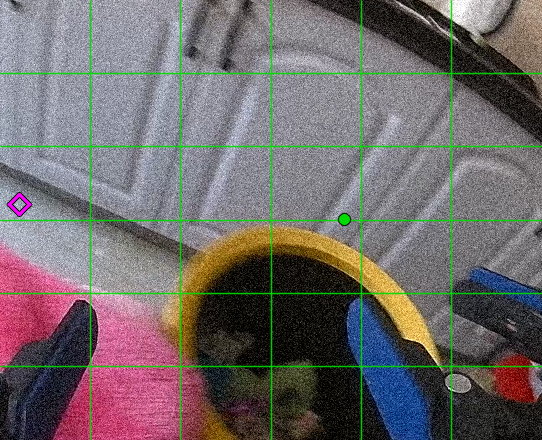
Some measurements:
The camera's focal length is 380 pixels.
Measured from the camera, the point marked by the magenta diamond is 33.9 in away.
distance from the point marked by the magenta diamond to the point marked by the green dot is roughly 32.4 in
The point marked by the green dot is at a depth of 29.9 in.
